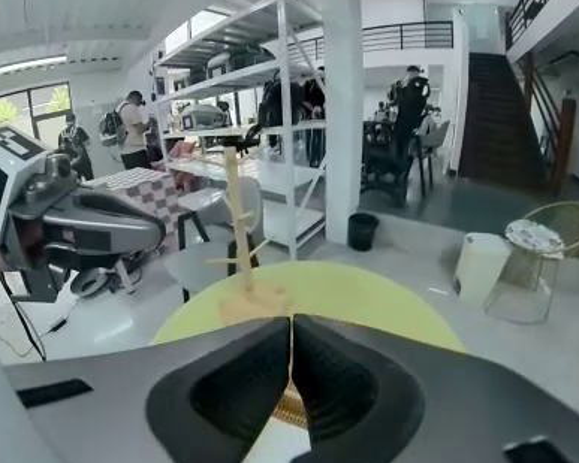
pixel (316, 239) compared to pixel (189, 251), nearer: Pixel (189, 251)
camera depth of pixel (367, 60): 17.7 ft
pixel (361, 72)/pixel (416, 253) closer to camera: Pixel (361, 72)
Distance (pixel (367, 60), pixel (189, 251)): 23.8 ft
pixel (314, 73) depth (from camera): 4.7 ft
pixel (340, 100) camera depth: 4.8 ft
